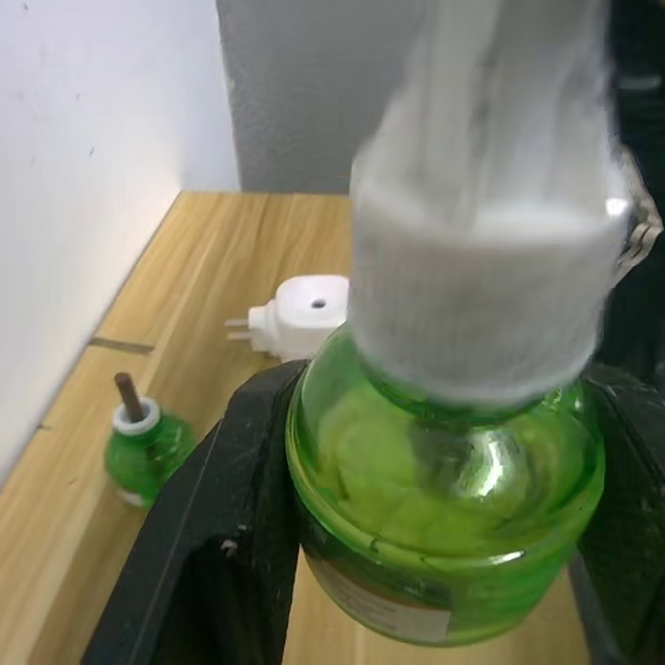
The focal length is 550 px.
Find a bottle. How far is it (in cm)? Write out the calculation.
Location: (445, 513)
Edges: (289, 459), (578, 535)
Size in pixels = sqrt((578 - 289)^2 + (535 - 459)^2) = 299 px
Actual size: about 3.7 cm
Distance = focal length * actual size / size in pixels = 550 * 3.7 / 299 = 6.8 cm
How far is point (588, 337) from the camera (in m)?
0.060
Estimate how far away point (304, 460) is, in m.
0.068
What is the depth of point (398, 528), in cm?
6.3
